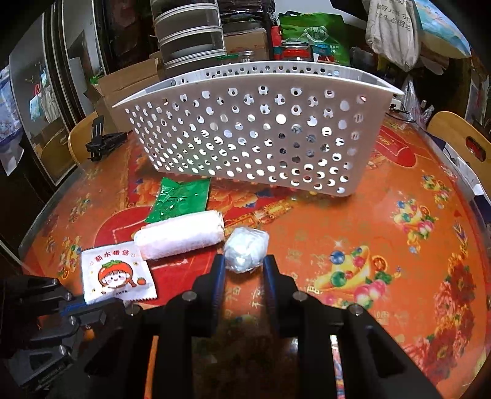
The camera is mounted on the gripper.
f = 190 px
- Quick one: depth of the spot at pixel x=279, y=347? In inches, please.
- 4.1 inches.
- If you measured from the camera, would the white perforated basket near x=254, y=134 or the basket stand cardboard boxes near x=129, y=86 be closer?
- The white perforated basket.
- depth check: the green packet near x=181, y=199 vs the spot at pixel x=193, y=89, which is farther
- The green packet near x=181, y=199.
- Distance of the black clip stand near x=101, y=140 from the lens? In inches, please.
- 13.5 inches.
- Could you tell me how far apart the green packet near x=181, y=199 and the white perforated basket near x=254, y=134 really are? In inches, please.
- 4.1 inches.
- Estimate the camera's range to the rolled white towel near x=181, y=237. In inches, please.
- 5.6 inches.
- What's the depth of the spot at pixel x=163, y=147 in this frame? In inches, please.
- 7.9 inches.
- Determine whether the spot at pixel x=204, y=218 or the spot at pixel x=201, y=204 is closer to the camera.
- The spot at pixel x=204, y=218.
